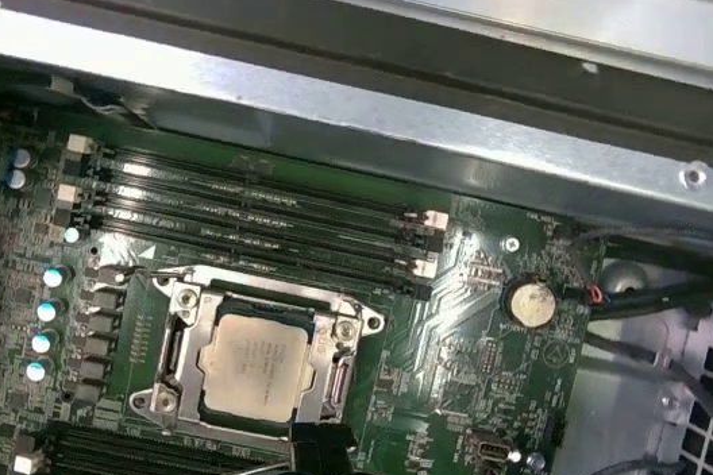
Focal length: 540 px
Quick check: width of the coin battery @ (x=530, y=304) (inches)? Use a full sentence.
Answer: To grasp the coin battery @ (x=530, y=304), the gripper must open about 0.9 in.
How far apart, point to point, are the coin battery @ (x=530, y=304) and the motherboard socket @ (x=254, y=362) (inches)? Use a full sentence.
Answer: The distance separating the coin battery @ (x=530, y=304) and the motherboard socket @ (x=254, y=362) is roughly 4.9 in.
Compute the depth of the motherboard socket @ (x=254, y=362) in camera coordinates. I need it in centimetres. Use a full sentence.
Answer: The distance from the camera to the motherboard socket @ (x=254, y=362) is 23.2 cm.
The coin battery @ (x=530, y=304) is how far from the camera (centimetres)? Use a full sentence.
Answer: The coin battery @ (x=530, y=304) lies at roughly 23.6 cm from the camera.
